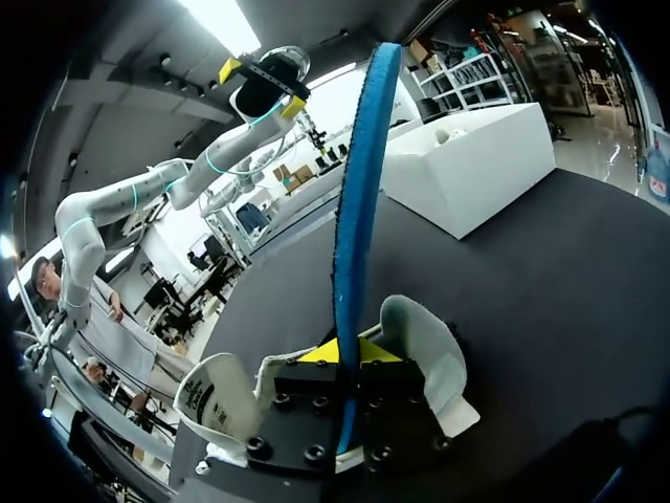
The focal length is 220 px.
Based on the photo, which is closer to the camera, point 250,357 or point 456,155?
point 456,155

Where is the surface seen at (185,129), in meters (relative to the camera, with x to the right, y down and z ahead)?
(-3.471, -2.700, 3.041)

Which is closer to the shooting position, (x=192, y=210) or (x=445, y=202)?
(x=445, y=202)

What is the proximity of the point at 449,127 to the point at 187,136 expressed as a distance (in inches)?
213.04

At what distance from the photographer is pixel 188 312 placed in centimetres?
345.6

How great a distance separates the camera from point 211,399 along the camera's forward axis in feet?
0.299

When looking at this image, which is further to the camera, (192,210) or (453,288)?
(192,210)

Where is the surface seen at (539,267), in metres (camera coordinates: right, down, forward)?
(0.215, 0.011, 0.182)

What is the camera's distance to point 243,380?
0.382 feet

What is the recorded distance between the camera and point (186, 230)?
13.805 ft

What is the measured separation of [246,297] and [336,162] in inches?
126.09

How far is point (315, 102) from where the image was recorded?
3626mm

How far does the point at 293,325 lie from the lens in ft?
1.206

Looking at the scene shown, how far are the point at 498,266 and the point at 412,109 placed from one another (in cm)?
474.5

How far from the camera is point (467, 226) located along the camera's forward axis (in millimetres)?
295

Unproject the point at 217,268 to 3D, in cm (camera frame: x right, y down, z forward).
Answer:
(-120.5, 9.8, 172.2)

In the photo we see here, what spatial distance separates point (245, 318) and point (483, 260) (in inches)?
21.38

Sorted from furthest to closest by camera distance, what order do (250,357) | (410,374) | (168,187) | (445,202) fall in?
(168,187) → (250,357) → (445,202) → (410,374)

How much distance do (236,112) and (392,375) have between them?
5.310 metres

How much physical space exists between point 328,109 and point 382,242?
4.449m

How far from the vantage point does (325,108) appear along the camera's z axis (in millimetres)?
3693

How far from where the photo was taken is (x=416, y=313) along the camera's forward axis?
0.118 metres

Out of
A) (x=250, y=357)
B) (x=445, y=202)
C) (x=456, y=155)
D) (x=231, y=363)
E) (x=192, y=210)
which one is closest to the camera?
(x=231, y=363)
